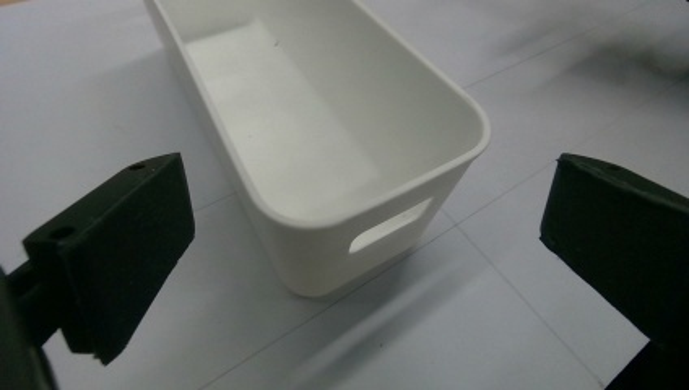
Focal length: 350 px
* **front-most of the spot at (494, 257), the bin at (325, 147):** The spot at (494, 257)
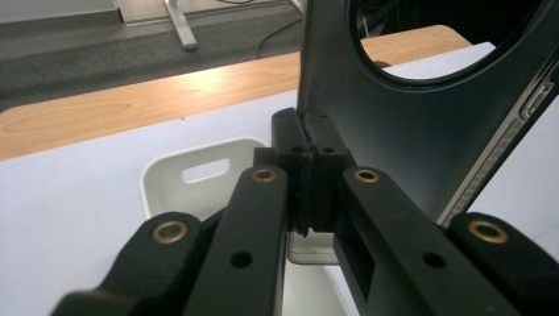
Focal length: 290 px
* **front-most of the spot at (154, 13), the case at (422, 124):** The case at (422, 124)
